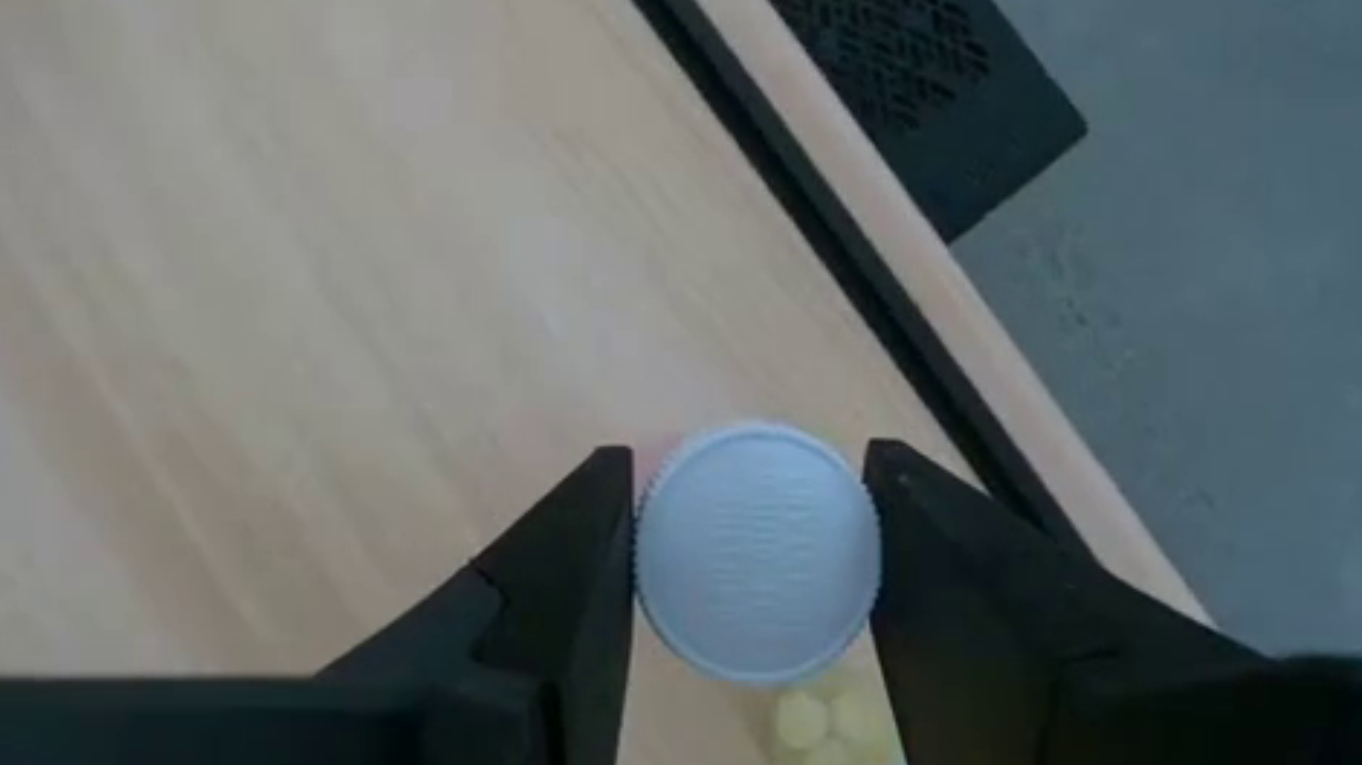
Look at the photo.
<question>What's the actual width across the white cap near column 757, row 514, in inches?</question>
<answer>around 1.0 in</answer>
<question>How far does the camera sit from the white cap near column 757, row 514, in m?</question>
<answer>around 0.093 m</answer>
